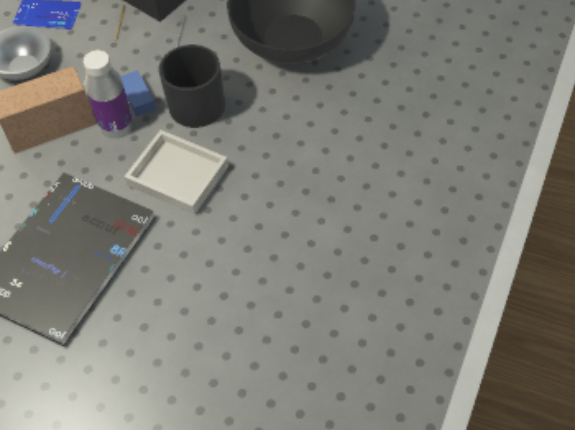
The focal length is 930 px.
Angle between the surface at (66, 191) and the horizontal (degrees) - 0°
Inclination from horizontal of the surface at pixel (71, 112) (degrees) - 90°
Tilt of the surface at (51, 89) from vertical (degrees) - 89°
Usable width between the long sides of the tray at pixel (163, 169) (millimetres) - 72 millimetres
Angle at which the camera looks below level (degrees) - 57°
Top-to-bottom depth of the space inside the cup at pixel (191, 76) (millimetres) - 73 millimetres
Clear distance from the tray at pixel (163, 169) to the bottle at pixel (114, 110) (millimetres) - 43 millimetres
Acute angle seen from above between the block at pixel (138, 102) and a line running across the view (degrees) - 64°
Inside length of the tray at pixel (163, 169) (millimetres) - 88 millimetres
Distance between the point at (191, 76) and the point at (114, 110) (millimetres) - 125 millimetres
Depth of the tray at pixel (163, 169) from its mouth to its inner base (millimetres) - 14 millimetres
